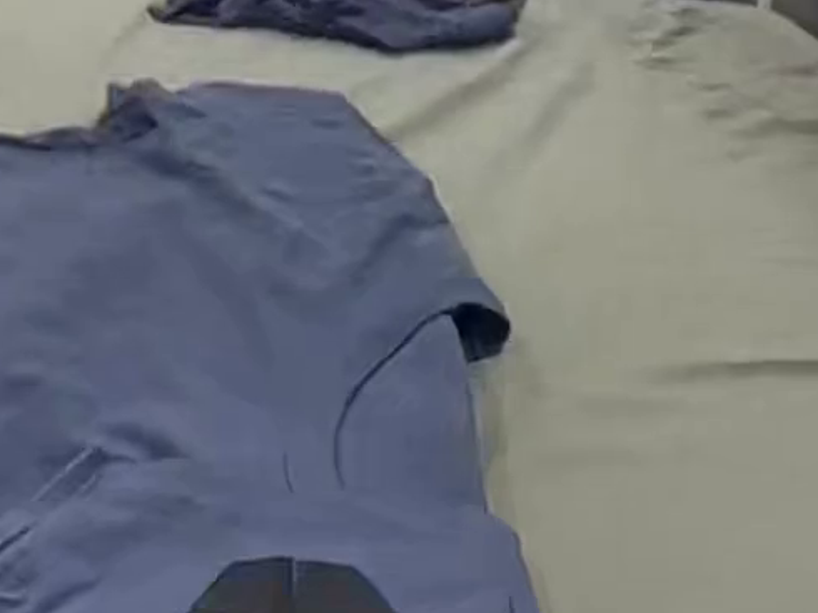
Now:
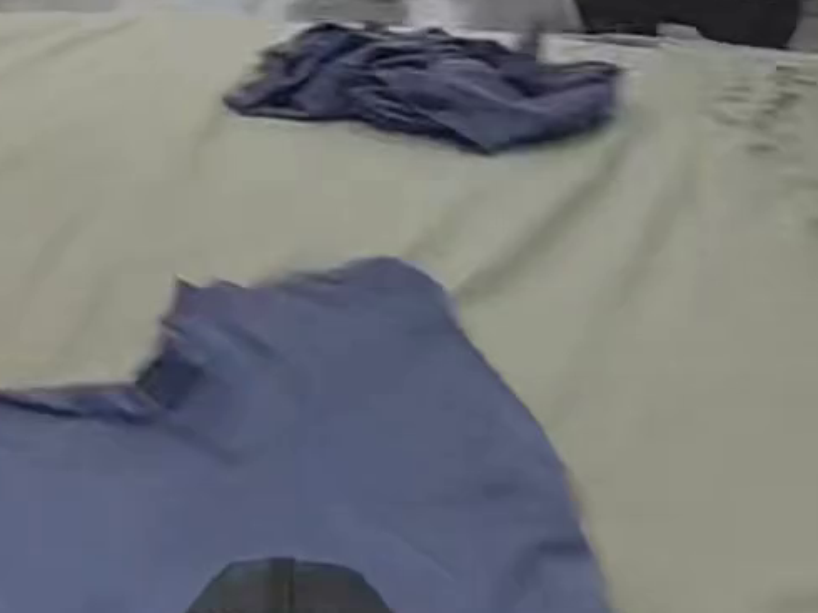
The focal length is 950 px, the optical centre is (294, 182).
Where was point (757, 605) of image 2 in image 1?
[646, 375]
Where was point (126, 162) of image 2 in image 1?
[48, 50]
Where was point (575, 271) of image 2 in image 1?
[472, 134]
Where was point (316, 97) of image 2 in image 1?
[233, 7]
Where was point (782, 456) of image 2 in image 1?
[669, 270]
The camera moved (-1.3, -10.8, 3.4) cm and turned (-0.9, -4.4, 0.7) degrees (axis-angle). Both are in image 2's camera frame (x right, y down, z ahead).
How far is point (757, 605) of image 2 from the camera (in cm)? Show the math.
Same point in image 1: (646, 375)
Lens distortion: too large to triangulate
Depth by eye ≈ 36.3 cm
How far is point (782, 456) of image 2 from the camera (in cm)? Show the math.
Same point in image 1: (669, 270)
Lens distortion: too large to triangulate
Depth by eye ≈ 45.1 cm
